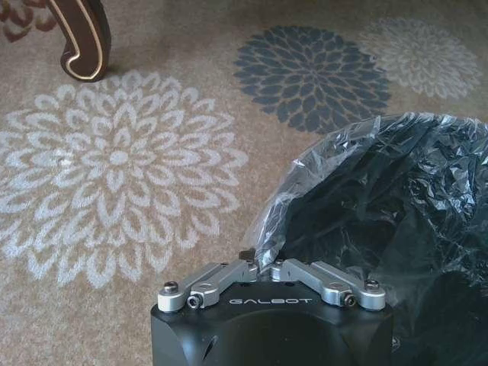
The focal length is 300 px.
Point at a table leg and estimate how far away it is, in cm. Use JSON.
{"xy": [81, 42], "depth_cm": 53.7}
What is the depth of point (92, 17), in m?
0.504
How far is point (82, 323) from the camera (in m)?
0.398
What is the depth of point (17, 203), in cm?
46.5
